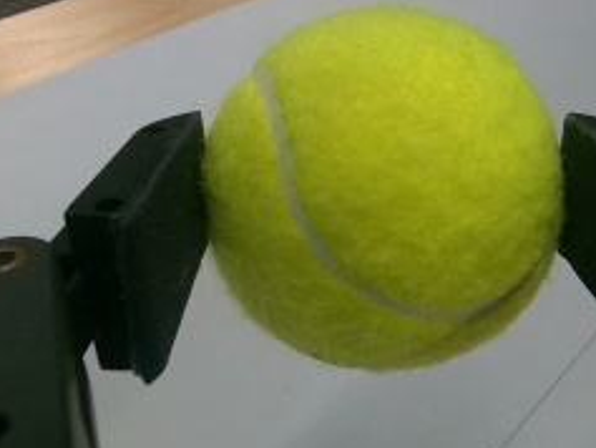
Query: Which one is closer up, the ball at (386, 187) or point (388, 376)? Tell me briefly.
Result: Closer: the ball at (386, 187)
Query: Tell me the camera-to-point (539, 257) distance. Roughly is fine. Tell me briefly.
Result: Roughly 10cm.
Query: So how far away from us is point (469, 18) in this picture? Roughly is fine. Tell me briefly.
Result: That's 38cm.
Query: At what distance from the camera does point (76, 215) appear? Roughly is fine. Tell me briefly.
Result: Point (76, 215) sits about 8cm away.
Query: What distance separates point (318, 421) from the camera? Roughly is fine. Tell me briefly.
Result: Maybe 21cm.
